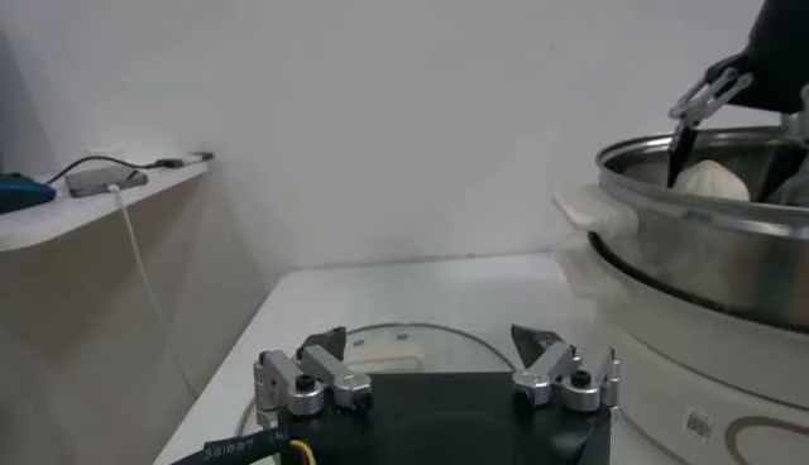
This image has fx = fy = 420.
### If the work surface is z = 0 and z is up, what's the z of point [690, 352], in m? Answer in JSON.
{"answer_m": 0.109}

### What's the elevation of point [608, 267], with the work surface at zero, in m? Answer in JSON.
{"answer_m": 0.148}

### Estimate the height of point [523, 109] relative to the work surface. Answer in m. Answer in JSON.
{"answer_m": 0.241}

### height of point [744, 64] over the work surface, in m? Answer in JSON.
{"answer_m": 0.288}

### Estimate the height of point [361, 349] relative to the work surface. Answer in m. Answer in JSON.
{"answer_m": 0.000}

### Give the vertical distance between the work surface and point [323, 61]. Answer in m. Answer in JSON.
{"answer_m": 0.336}

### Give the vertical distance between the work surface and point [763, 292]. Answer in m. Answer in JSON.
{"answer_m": 0.172}

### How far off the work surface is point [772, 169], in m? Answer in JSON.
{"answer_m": 0.186}

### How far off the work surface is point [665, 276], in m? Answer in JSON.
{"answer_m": 0.161}

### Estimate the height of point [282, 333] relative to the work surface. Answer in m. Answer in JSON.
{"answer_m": 0.000}

